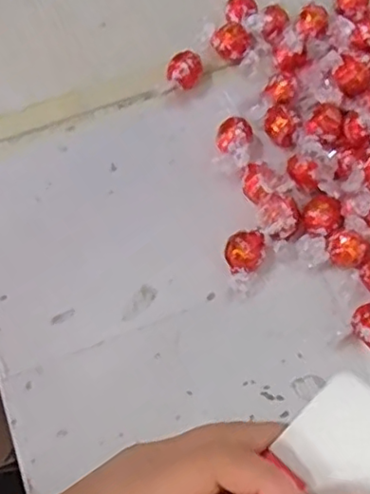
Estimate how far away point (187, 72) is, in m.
0.487
